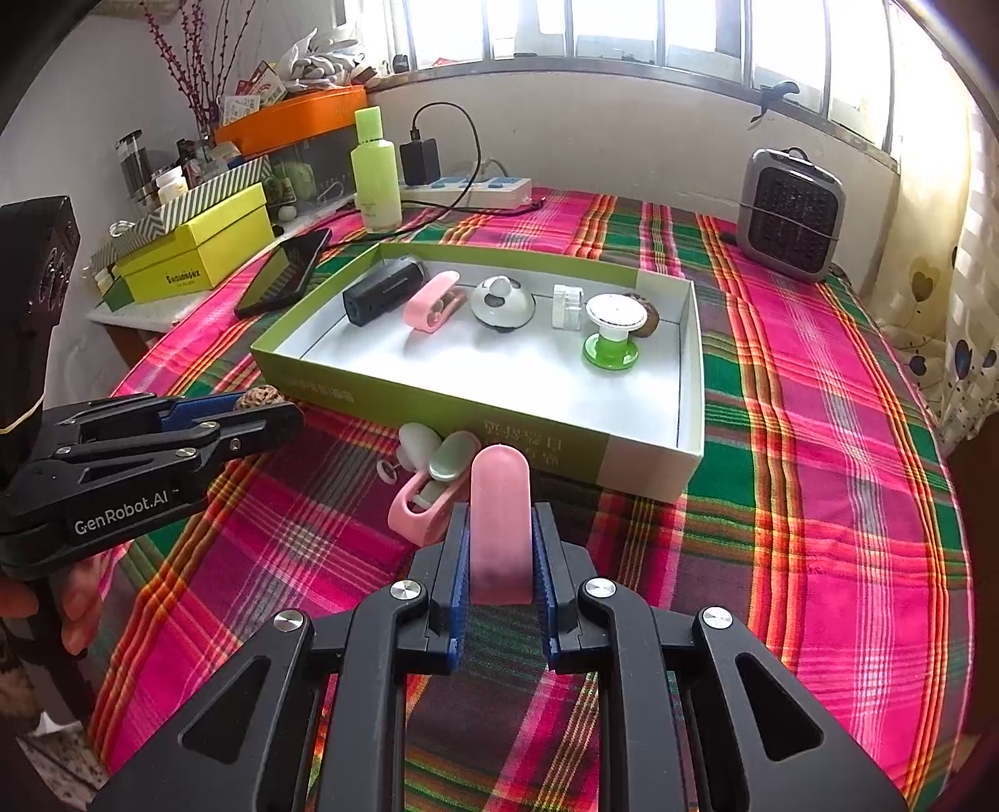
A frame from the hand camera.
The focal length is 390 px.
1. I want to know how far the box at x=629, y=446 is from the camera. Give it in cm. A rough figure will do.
14 centimeters
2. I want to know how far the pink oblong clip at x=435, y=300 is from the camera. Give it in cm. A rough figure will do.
23 centimeters
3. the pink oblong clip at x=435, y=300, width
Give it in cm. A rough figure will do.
3 centimeters
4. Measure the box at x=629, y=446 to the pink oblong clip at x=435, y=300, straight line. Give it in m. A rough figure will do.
0.16 meters
